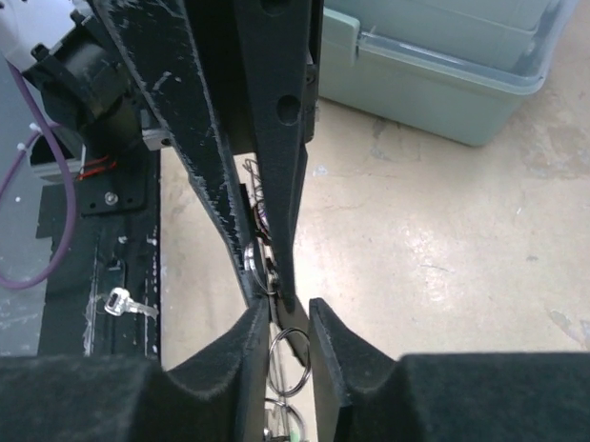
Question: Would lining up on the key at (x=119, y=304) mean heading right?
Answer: no

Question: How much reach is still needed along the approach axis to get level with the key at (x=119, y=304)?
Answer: approx. 13.2 centimetres

